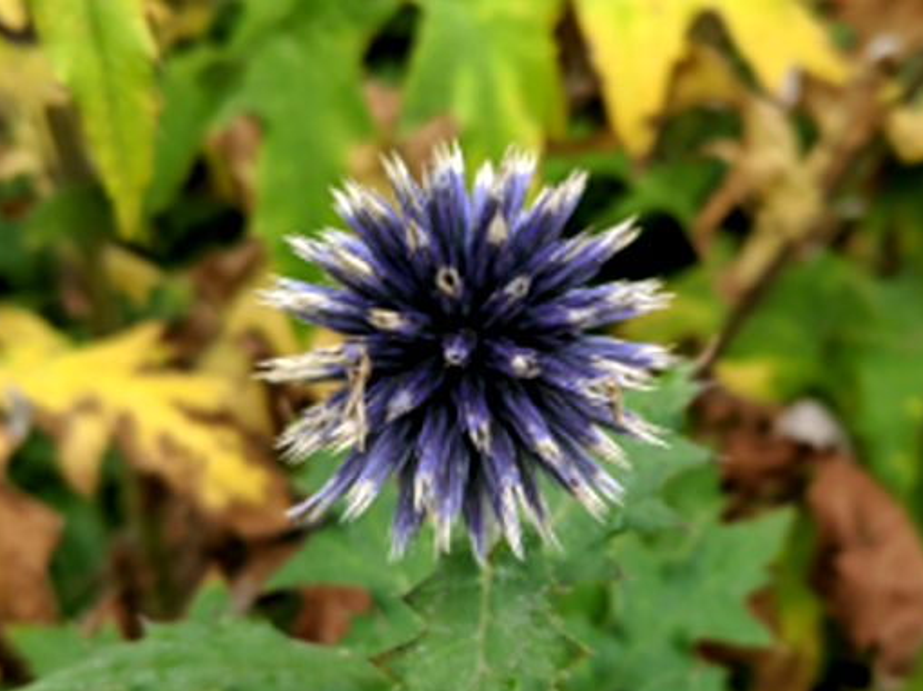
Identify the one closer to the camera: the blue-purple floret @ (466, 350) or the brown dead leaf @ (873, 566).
the blue-purple floret
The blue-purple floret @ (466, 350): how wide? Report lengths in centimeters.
Best guess: 4.2 centimeters.
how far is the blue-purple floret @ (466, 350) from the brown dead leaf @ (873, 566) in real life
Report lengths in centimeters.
Roughly 9.8 centimeters in a straight line.
